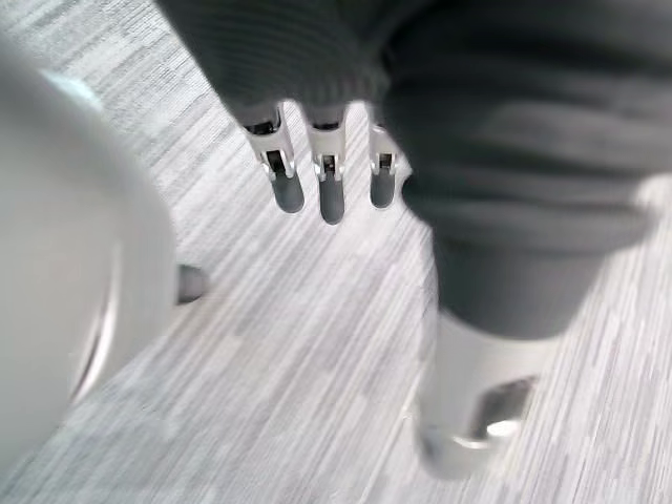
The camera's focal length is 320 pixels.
Along the camera's viewing axis, the surface at (67, 70) is 445 mm out.
In the depth comparison of the surface at (219, 354) and the surface at (580, 95), the closer one is the surface at (580, 95).
Comparing the surface at (214, 268) with the surface at (434, 434), the object at greater depth is the surface at (214, 268).
The surface at (281, 229) appears at a camera distance of 573 mm.
The surface at (562, 207) appears at a camera distance of 58 mm.
